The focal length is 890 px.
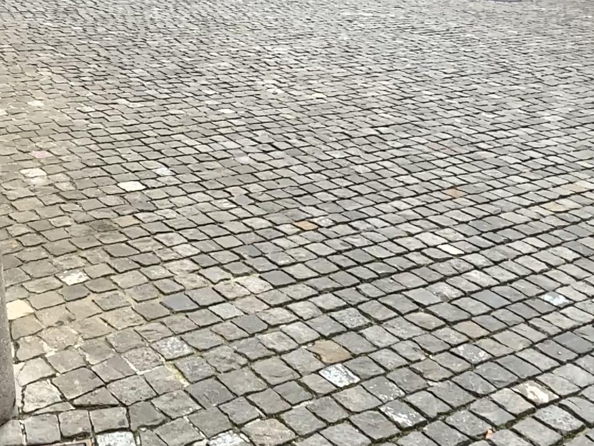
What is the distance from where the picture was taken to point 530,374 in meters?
2.90

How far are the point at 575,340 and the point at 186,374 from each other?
1369mm

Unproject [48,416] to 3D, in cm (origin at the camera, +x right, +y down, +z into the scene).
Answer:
(-67, 52, 237)

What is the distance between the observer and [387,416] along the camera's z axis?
257cm

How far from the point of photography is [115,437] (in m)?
2.32

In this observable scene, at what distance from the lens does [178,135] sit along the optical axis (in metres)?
4.83

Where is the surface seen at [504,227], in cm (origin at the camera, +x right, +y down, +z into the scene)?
(91, 2, 406)

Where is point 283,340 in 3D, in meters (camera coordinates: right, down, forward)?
(-0.05, 0.38, 2.88)

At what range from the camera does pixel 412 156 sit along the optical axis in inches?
194

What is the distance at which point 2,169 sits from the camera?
4012 mm

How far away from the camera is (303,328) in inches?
117

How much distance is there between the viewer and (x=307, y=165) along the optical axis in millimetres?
4584

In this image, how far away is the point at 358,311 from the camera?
313 centimetres
